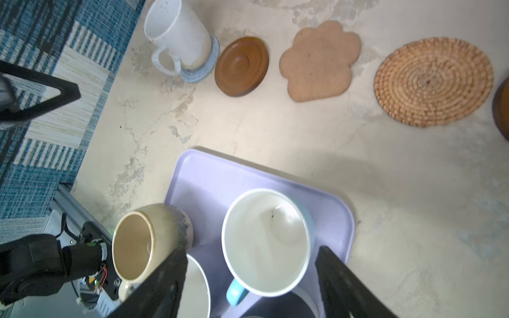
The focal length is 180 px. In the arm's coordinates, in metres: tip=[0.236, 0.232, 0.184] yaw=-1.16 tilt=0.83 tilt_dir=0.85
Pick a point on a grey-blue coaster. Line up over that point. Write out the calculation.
Grey-blue coaster: pixel (198, 74)
Where the gripper would land: (302, 228)
Error right in the picture ~ -0.192 m
Error up in the picture ~ 0.282 m
Picture right, in the arm's axes = (cos(yaw), sin(yaw)) = (cos(-1.16), sin(-1.16)) = (0.399, -0.917)
Picture up, in the arm's axes = (-sin(yaw), cos(yaw)) = (0.917, 0.399)
Move = error right * picture right + error up * picture up = -0.192 * (0.399, -0.917) + 0.282 * (0.917, 0.399) = (0.182, 0.289) m
New position = tip + move = (0.236, 0.232) + (0.182, 0.289) = (0.418, 0.521) m
Distance to move = sqrt(0.182**2 + 0.289**2) = 0.342 m
Already lined up (within 0.02 m)? 0.342 >= 0.02, so no
